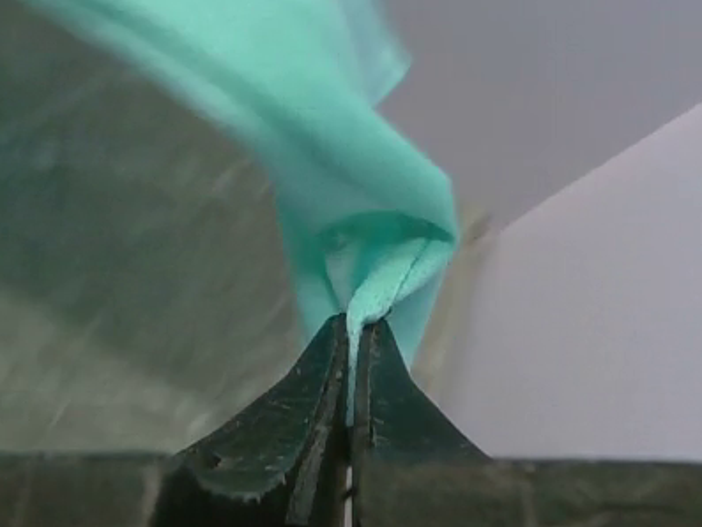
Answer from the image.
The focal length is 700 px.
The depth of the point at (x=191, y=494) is 1.6 inches.
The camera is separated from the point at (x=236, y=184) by 23.5 inches.
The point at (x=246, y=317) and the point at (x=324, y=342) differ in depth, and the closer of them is the point at (x=324, y=342).
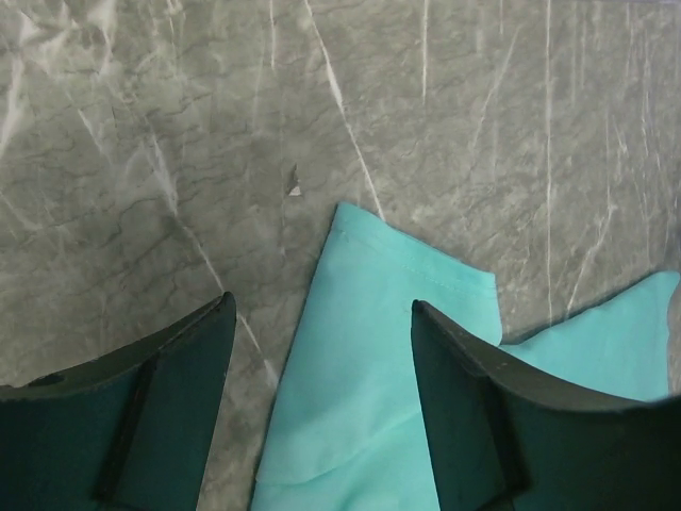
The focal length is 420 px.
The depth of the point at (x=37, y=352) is 5.7 inches.
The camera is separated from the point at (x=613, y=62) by 15.9 inches.
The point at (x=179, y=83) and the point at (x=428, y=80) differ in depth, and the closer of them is the point at (x=179, y=83).
